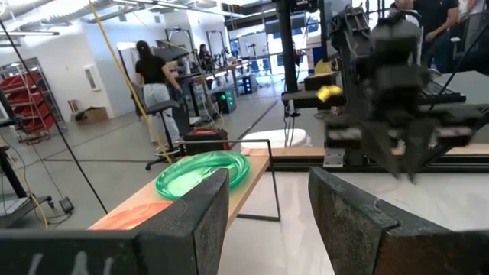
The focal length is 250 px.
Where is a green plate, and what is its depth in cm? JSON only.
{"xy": [187, 172], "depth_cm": 43.4}
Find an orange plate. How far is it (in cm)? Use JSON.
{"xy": [127, 218], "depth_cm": 32.6}
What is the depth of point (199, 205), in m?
0.07
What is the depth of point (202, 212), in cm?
6.7
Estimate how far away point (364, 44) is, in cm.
45.9
